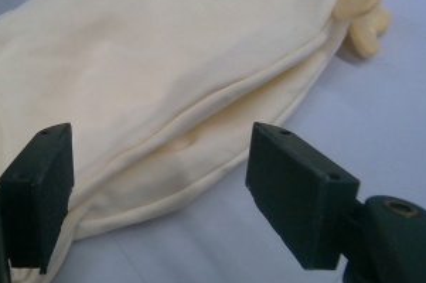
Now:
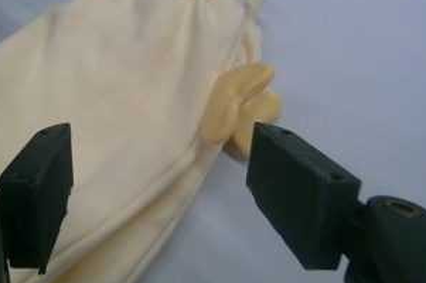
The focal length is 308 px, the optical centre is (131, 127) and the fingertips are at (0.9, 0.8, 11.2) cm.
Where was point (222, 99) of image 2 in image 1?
out of view
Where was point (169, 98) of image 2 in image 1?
out of view
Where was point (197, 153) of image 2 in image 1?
[329, 34]
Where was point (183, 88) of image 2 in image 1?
out of view
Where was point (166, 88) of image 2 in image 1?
out of view
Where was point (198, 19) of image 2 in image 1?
out of view
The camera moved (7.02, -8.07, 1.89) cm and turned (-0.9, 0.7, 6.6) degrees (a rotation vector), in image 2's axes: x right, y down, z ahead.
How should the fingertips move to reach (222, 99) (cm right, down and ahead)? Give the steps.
Match in image 1: out of view, so can't triangulate
Depth by eye ~ 14.8 cm
Right of the camera = (x - centre x) * depth / focal length = (222 - 131) * 14.8 / 308 = 4.4 cm
Down from the camera = (y - centre y) * depth / focal length = (99 - 127) * 14.8 / 308 = -1.3 cm
From the fingertips = (right, down, depth) - fingertips = (4.4, -1.3, 14.8) - (0.9, 0.8, 11.2) = (3.5, -2.1, 3.6) cm
If I closed now, would that point be between the fingertips? no
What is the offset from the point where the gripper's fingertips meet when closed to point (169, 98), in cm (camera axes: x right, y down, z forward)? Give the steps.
Match in image 1: out of view, so can't triangulate
Depth by eye ~ 17.0 cm
Right of the camera = (x - centre x) * depth / focal length = (169 - 131) * 17.0 / 308 = 2.1 cm
Down from the camera = (y - centre y) * depth / focal length = (98 - 127) * 17.0 / 308 = -1.6 cm
From the fingertips = (right, down, depth) - fingertips = (2.1, -1.6, 17.0) - (0.9, 0.8, 11.2) = (1.2, -2.4, 5.8) cm
If I closed now, would that point be between the fingertips? no
